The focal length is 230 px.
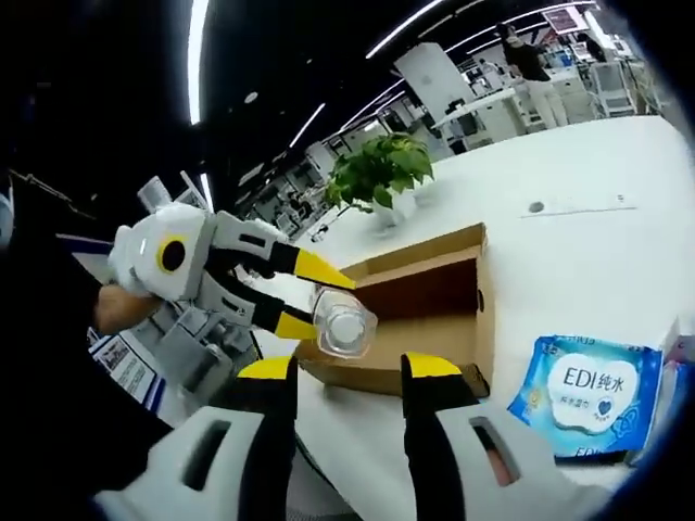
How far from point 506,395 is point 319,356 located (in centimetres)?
31.0

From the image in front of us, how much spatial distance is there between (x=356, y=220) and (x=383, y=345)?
82.4cm

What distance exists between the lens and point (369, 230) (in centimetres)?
88.8

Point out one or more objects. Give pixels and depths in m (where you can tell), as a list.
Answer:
- bottle [345,322]
- white tabletop [586,251]
- open cardboard box [425,249]: 0.468 m

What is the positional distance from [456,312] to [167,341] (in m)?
2.445

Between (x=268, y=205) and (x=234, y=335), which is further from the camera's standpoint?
(x=268, y=205)

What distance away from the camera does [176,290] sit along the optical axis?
0.450ft

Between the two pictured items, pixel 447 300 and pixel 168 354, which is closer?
pixel 447 300

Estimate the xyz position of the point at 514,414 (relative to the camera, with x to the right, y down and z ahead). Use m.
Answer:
(0.148, 0.142, 0.127)

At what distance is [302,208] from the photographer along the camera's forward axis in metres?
5.766

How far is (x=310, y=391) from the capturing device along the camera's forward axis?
0.382 m

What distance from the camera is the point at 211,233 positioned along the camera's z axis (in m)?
0.164

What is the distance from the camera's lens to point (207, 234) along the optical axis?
0.160m

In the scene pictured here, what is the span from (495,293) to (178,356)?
238.8cm

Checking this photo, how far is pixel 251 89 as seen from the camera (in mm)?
2559

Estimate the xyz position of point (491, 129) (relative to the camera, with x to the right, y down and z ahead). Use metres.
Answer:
(1.835, -1.635, 2.198)

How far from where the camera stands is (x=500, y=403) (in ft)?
0.566

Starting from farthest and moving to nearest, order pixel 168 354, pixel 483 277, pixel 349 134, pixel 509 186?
pixel 349 134
pixel 168 354
pixel 509 186
pixel 483 277
